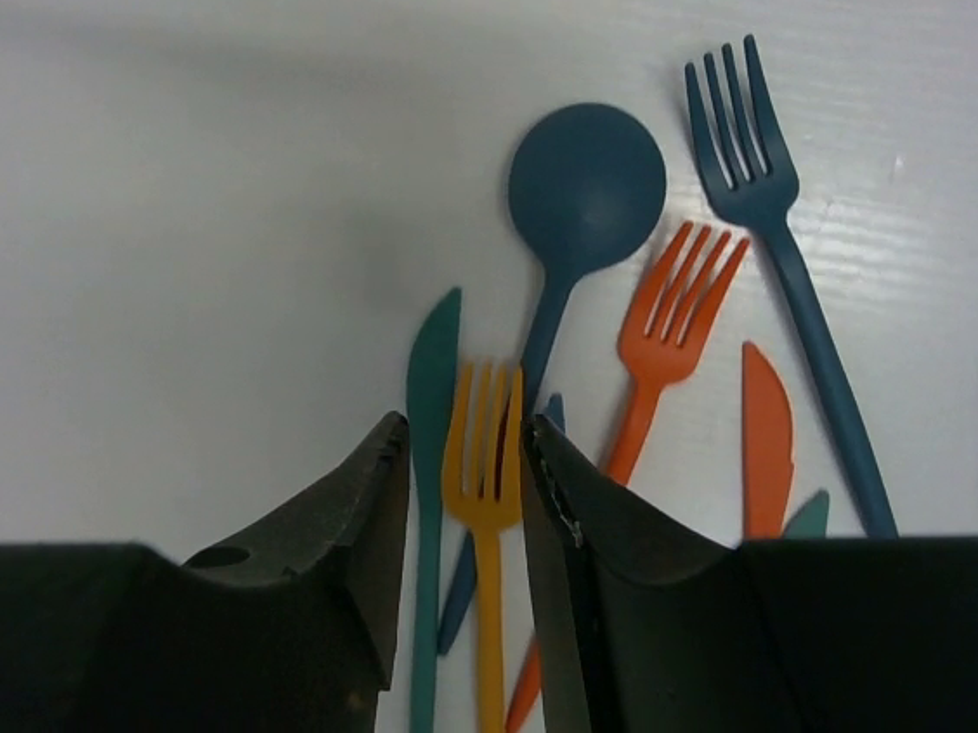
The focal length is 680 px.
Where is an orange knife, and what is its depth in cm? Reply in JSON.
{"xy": [767, 413], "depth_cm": 19.3}
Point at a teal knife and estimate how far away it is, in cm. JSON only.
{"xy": [808, 520], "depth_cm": 19.9}
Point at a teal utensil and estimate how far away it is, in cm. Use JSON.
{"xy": [432, 368], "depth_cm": 20.0}
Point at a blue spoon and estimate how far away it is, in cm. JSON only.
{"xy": [586, 188], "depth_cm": 17.9}
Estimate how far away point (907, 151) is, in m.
0.176
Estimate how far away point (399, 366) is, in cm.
20.2
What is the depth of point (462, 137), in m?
0.187
